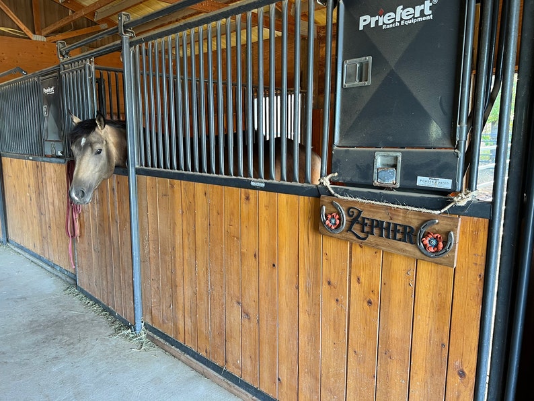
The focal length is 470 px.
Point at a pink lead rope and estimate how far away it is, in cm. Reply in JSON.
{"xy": [72, 214], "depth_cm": 441.7}
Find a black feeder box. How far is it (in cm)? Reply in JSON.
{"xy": [52, 116], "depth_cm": 461.8}
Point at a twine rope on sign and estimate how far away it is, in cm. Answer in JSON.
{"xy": [454, 200], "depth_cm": 192.4}
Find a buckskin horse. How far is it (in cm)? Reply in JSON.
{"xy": [113, 152], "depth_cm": 366.7}
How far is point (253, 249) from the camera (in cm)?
274.9
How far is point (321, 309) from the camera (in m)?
2.441
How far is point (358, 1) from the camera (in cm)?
211.0
